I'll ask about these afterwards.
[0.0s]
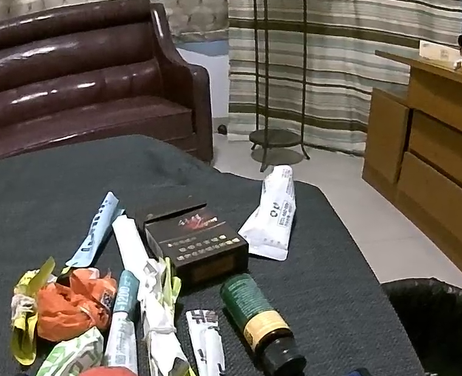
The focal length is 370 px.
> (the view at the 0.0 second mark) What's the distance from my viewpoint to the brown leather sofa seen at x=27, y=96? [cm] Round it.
175 centimeters.
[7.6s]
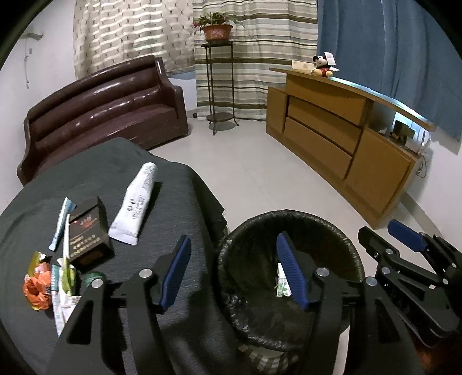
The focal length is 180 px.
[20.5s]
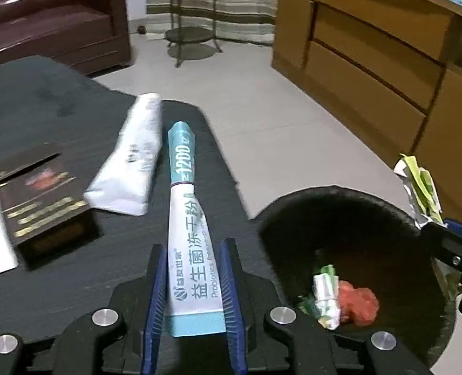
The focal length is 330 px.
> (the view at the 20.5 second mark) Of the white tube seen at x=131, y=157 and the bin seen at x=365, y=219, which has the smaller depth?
The white tube.
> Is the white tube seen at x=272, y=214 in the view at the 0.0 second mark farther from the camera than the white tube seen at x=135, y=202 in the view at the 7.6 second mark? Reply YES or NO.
YES.
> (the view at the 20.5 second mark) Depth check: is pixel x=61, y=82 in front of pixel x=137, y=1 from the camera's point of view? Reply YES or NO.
YES.
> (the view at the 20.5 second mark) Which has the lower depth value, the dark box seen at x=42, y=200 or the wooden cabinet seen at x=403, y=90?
The dark box.
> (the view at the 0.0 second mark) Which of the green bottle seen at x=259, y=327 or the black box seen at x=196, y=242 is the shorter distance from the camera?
The green bottle.
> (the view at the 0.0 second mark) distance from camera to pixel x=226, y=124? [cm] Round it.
236 centimeters.
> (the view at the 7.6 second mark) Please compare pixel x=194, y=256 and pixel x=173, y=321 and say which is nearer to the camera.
Pixel x=173, y=321.
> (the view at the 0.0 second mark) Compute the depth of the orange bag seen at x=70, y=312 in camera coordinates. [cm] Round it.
17 centimeters.
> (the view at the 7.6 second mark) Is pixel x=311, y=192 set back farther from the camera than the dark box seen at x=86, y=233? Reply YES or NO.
YES.
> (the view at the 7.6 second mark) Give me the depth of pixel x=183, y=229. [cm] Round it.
17 centimeters.
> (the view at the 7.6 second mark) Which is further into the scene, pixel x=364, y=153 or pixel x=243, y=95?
Pixel x=243, y=95.
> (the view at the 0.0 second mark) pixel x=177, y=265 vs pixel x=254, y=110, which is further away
Pixel x=254, y=110.
